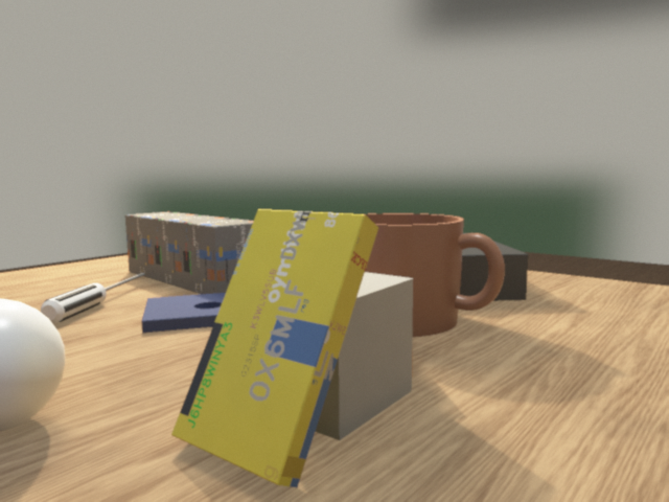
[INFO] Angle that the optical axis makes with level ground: 9 deg
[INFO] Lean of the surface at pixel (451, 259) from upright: 2 deg
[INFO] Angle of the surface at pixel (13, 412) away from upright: 30 deg
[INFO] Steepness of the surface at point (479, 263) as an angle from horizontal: 90 deg
